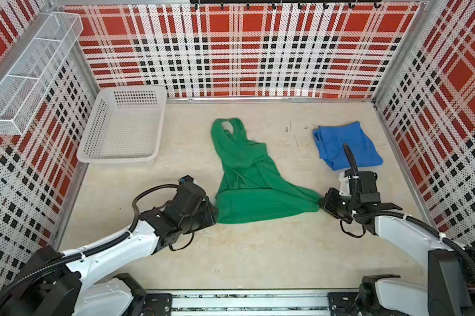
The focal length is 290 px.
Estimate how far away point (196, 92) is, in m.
1.28
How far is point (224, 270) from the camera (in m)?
0.82
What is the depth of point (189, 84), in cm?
124.3
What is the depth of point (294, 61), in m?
1.16
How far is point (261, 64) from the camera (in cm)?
116.7
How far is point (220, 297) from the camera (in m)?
0.78
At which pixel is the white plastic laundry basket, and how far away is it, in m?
(124, 125), 1.152 m
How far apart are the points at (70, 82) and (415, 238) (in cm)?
112.2
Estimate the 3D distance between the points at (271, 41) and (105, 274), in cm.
89.3
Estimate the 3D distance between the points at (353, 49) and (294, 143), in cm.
41.7
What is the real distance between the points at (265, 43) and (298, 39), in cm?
12.2
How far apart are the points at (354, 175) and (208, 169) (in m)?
0.49
